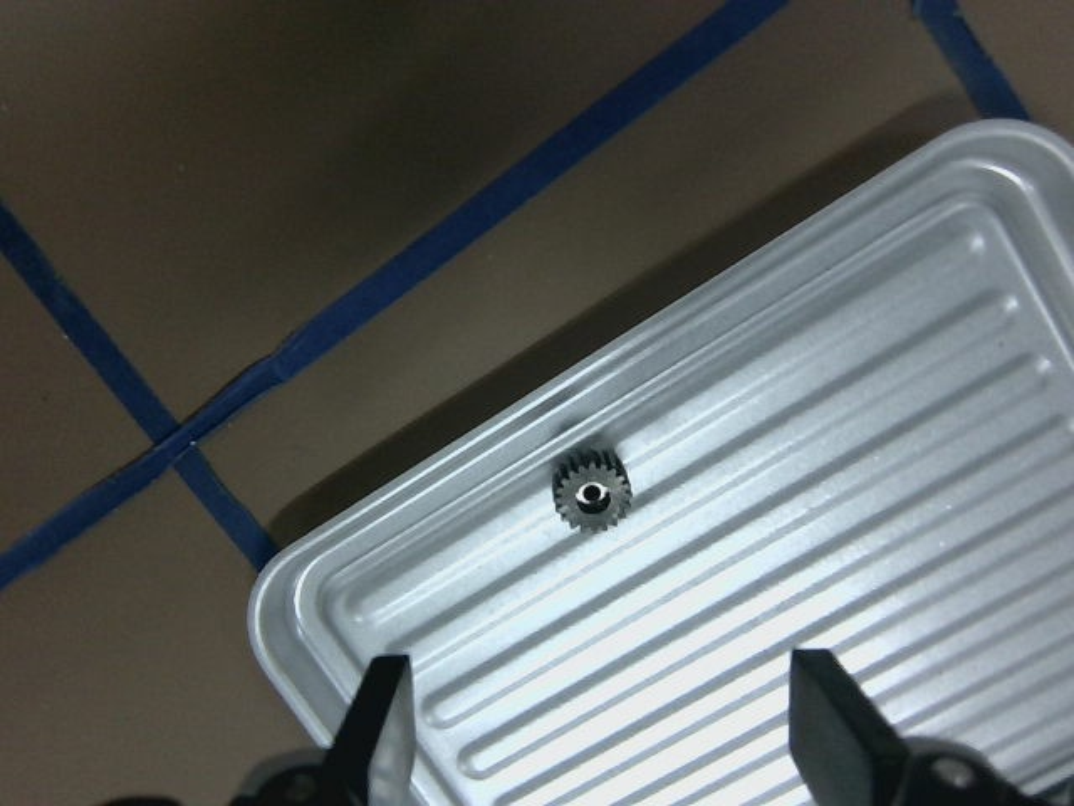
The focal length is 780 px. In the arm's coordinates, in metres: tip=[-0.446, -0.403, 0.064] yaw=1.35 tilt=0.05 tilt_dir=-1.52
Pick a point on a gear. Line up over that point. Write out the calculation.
Gear: pixel (591, 486)
Spot straight below the gripper: (592, 569)
Error right in the picture ≈ 0.000 m
Error up in the picture ≈ 0.028 m
Picture right, in the arm's axes = (cos(yaw), sin(yaw)) = (cos(1.35), sin(1.35)) = (0.219, 0.976)
Picture up, in the arm's axes = (-sin(yaw), cos(yaw)) = (-0.976, 0.219)
Move = error right × picture right + error up × picture up = 0.000 × (0.219, 0.976) + 0.028 × (-0.976, 0.219) = (-0.027, 0.006) m
Goal = tip + move = (-0.446, -0.403) + (-0.027, 0.006) = (-0.473, -0.397) m
Distance to move = √((-0.027)² + 0.006²) = 0.028 m
Lined up already (within 0.02 m)? 0.028 ≥ 0.02, so no
